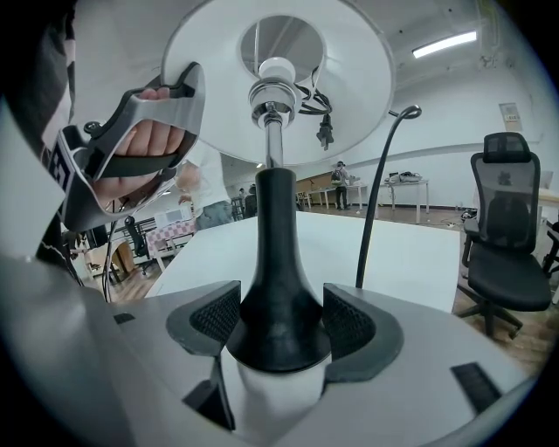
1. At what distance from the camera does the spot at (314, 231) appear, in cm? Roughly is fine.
40 cm
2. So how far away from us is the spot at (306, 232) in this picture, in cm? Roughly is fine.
40 cm
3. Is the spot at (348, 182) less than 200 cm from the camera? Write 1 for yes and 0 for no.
0
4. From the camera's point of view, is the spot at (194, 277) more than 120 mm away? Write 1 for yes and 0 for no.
1
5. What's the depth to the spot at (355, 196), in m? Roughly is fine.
4.15 m
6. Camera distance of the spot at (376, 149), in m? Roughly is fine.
3.09 m
